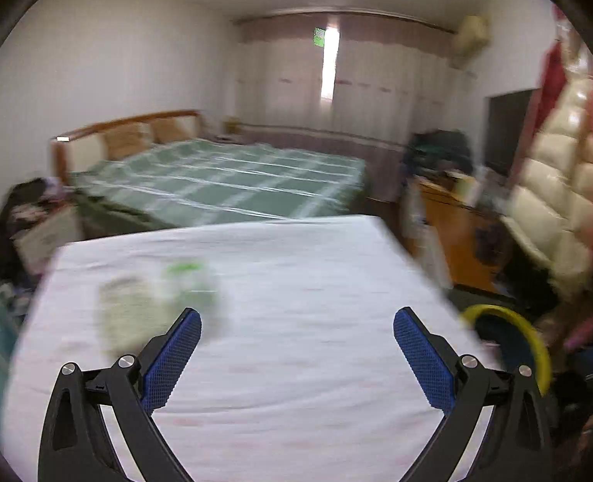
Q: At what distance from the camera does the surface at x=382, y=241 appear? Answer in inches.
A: about 15.8 in
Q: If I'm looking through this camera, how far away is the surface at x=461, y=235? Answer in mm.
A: about 919 mm
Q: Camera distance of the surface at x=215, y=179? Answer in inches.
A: about 52.3 in
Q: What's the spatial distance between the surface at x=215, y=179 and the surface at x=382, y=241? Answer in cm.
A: about 118.0 cm
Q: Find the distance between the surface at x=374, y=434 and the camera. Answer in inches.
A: about 5.6 in
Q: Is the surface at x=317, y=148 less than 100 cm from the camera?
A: no
